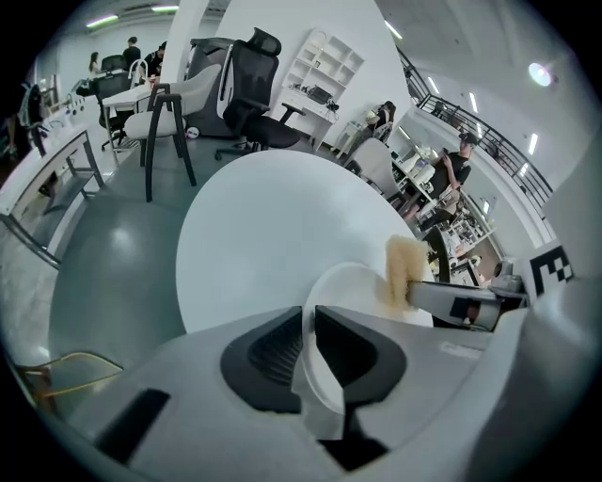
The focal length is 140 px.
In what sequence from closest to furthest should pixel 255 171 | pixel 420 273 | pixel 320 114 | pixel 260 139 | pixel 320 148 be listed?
pixel 420 273
pixel 255 171
pixel 260 139
pixel 320 114
pixel 320 148

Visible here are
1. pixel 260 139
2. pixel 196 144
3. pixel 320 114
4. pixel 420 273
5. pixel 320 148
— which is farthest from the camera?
pixel 320 148

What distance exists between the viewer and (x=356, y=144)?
7.479ft

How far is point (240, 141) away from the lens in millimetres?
1323

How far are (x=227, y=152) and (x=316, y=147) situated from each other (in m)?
1.499

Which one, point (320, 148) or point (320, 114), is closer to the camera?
point (320, 114)

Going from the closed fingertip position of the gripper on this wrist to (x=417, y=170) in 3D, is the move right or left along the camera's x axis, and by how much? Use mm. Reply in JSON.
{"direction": "right", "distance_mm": 901}

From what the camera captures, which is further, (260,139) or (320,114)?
(320,114)

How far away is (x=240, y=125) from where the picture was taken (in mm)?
737

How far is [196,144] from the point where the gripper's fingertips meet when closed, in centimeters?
168.1

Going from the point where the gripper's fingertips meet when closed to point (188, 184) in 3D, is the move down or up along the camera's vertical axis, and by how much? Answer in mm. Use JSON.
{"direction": "up", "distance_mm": 453}

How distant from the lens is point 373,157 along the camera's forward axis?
84.0 centimetres

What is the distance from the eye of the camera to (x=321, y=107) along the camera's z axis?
1601 mm

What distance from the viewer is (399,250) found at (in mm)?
165

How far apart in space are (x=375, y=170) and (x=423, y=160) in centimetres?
50.0

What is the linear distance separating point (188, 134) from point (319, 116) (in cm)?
190.1

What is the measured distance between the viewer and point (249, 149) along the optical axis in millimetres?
1206

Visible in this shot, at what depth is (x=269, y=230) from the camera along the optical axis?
0.165 meters

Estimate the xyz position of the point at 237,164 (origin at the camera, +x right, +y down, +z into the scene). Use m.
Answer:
(-0.102, -0.114, 0.190)

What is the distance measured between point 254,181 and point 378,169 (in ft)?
3.333

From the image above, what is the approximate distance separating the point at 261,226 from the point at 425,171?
1309 mm

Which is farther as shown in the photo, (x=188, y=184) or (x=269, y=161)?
(x=188, y=184)

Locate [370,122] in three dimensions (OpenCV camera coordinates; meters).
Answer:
(1.111, -2.020, 1.939)

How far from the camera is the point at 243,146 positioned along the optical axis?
123.7cm

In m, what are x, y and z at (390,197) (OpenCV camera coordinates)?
(0.609, -0.306, 0.917)

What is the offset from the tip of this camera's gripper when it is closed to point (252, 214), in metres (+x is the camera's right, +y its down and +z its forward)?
(-0.071, -0.084, 0.054)

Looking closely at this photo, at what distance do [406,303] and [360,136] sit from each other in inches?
114.64
